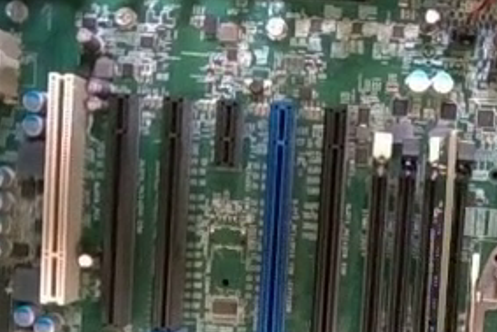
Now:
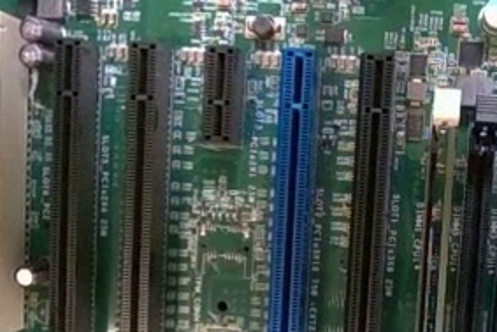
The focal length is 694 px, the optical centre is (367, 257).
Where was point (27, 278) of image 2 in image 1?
[87, 261]
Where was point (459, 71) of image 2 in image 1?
[391, 119]
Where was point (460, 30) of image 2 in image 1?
[393, 91]
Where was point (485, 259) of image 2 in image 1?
[410, 248]
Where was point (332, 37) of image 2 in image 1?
[304, 94]
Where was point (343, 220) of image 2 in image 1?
[311, 221]
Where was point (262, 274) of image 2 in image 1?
[254, 259]
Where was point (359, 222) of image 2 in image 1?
[324, 222]
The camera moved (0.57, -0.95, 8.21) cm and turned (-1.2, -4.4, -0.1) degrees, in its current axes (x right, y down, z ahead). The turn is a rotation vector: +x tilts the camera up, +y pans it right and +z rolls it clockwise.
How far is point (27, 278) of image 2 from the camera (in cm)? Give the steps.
In image 1: (87, 261)
Lens distortion: small
Without the rotation = (87, 261) rotated by (1.2, 4.4, 0.1) degrees = (147, 246)
Parallax in x = 147 - 27 = 120 px
Pixels from centre = 147 - 367 = -220 px
Depth = (focal length * move right - pixels from centre * move ahead) / parallax = (694 * 0.57 - (-220) * 8.21) / 120 = (395.58 - (-1806.2)) / 120 = 2201.78 / 120 = 18.3 cm
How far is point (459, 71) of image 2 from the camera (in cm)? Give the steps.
In image 1: (391, 119)
Lens distortion: small
Without the rotation = (391, 119) rotated by (1.2, 4.4, 0.1) degrees = (445, 103)
Parallax in y = 103 - 71 = 32 px
Pixels from centre = 103 - 257 = -154 px
Depth = (focal length * move down - pixels from centre * move ahead) / parallax = (694 * (-0.95) - (-154) * 8.21) / 32 = (-659.3 - (-1264.34)) / 32 = 605.04 / 32 = 18.9 cm
